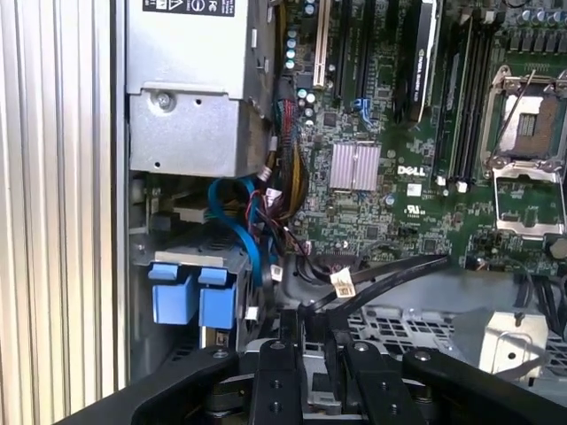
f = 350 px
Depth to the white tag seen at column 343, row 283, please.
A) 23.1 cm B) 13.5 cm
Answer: A
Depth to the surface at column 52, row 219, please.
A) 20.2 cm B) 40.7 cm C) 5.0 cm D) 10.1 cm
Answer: A
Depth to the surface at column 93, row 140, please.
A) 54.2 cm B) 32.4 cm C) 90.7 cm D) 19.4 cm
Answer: D
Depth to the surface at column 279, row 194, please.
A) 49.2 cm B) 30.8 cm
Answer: B
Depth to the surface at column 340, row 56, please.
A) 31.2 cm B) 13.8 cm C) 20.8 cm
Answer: A
